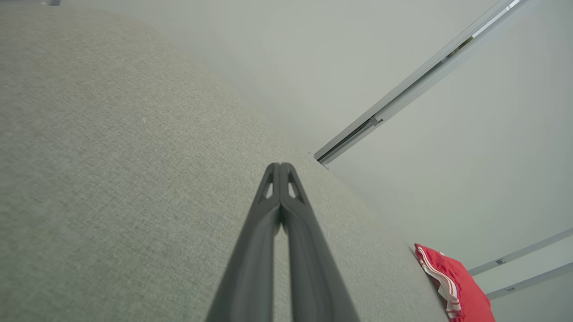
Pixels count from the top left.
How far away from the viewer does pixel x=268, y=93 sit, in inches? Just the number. 29.5
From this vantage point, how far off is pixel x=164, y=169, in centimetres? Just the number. 20.1
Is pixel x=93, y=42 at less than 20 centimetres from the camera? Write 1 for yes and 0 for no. 0
